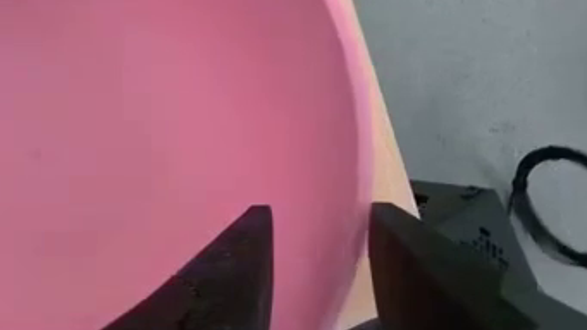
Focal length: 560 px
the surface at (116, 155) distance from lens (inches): 6.3
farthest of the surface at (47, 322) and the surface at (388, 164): surface at (388, 164)
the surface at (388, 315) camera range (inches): 3.8
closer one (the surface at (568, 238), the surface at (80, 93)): surface at (80, 93)
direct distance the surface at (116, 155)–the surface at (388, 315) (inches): 3.8
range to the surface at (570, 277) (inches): 54.2
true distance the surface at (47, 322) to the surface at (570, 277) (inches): 56.6
